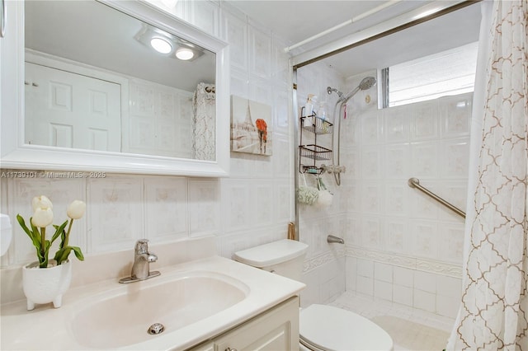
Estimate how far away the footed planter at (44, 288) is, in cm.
68.0
